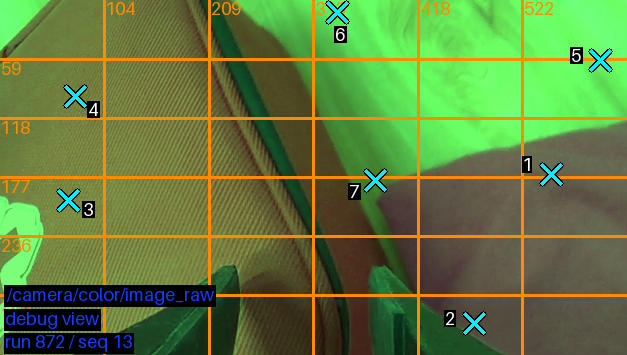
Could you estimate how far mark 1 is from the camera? approximately 19.2 centimeters
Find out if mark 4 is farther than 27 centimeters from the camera no
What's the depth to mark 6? approximately 28.5 centimeters
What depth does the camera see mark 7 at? approximately 25.2 centimeters
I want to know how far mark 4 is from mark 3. approximately 4.3 centimeters
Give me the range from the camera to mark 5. approximately 21.8 centimeters
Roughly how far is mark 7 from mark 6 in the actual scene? approximately 10.0 centimeters
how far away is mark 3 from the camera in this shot approximately 19.1 centimeters
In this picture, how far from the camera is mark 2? approximately 18.8 centimeters
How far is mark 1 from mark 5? approximately 6.5 centimeters
